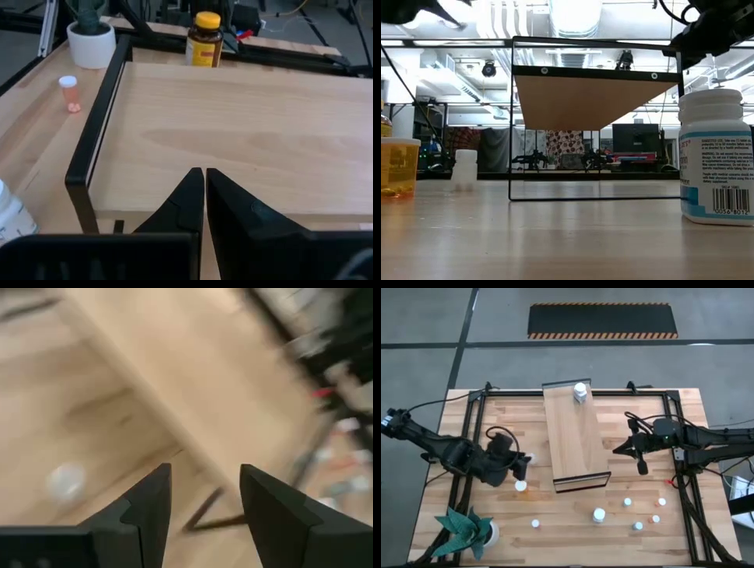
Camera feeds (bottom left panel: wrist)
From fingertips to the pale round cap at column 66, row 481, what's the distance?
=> Around 25.0 cm, I'd say.
